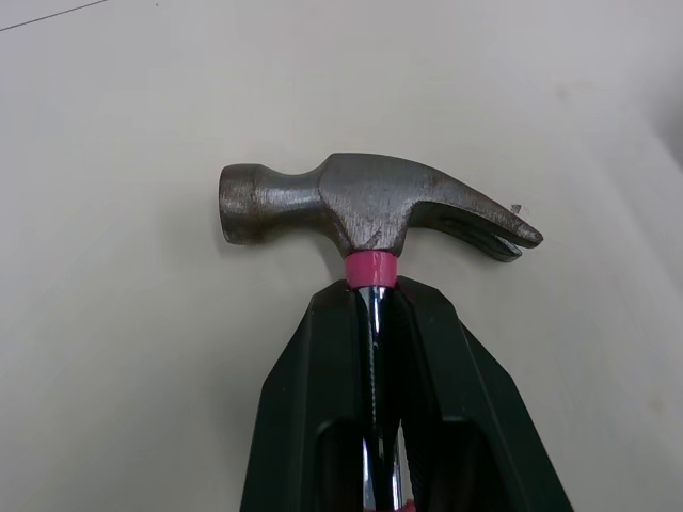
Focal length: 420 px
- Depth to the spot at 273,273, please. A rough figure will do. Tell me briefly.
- Maybe 12 cm.
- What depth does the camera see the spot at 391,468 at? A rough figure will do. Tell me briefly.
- Depth: 8 cm.
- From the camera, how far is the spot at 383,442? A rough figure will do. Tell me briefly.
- I'd say 8 cm.
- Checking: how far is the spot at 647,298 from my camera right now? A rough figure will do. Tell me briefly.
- Maybe 11 cm.
